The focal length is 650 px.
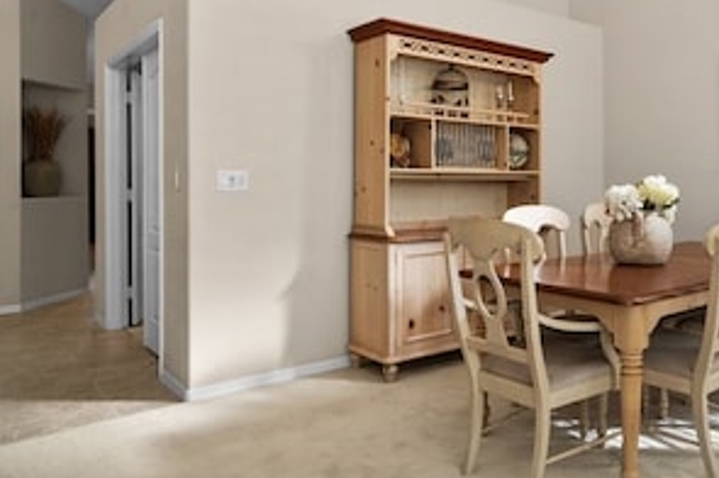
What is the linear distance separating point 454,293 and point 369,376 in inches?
63.9

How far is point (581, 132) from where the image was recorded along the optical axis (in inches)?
199

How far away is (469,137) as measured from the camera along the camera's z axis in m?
4.33

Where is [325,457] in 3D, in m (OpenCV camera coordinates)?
(-0.10, 0.88, 2.84)

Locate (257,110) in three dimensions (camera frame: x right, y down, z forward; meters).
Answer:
(-0.52, -0.73, 3.79)

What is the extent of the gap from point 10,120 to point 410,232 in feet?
14.4

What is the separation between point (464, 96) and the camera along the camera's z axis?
439 cm

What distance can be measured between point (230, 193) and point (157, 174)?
1.10m

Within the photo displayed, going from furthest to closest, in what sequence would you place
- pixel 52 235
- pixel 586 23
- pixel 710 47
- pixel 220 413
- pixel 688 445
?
pixel 52 235 > pixel 586 23 > pixel 710 47 > pixel 220 413 > pixel 688 445

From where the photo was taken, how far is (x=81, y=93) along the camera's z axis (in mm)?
7559

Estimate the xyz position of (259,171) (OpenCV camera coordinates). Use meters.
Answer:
(-0.51, -0.39, 3.82)

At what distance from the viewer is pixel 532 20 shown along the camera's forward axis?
477 centimetres

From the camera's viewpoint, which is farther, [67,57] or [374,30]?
[67,57]

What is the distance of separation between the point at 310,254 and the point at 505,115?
5.16 feet

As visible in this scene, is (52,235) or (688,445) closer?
(688,445)

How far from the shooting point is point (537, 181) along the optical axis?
175 inches

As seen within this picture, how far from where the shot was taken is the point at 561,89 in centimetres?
491

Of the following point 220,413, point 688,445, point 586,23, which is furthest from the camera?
point 586,23

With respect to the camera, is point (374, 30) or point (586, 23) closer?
point (374, 30)

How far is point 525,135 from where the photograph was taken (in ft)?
14.9

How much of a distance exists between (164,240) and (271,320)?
773mm

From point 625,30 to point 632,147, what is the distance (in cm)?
98

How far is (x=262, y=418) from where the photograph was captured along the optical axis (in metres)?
3.37
